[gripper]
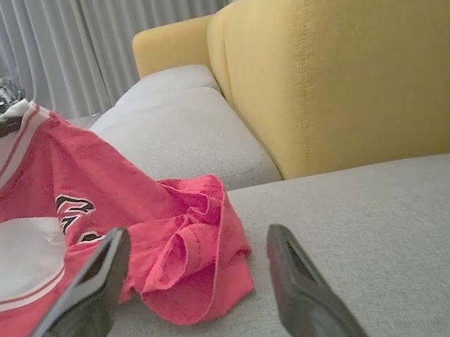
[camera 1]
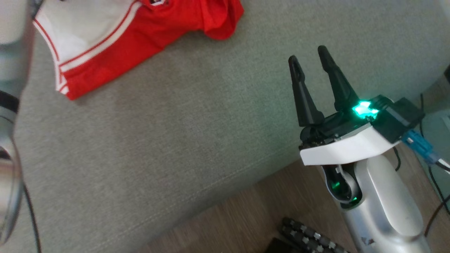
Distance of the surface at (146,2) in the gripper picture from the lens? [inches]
134.3
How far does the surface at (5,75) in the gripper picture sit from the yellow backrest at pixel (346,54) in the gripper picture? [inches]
153.6
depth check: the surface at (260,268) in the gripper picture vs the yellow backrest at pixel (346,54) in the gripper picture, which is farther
yellow backrest at pixel (346,54) in the gripper picture
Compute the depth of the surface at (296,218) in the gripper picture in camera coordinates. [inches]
14.9
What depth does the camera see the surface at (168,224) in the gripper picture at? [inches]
12.6
